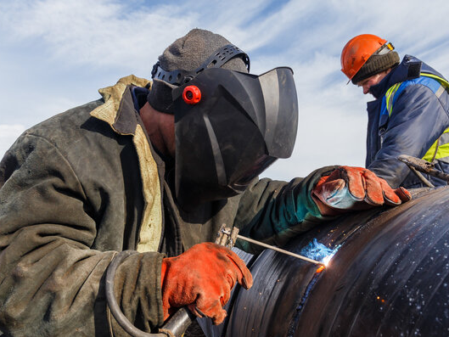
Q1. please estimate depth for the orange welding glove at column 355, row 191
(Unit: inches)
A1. 45.3 in

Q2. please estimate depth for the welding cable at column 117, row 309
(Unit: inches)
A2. 39.1 in

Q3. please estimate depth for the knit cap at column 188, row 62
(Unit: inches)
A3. 51.0 in

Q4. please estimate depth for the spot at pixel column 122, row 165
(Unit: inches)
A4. 49.6 in

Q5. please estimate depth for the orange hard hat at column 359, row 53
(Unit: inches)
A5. 99.2 in

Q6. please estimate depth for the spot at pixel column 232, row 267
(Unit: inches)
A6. 42.7 in

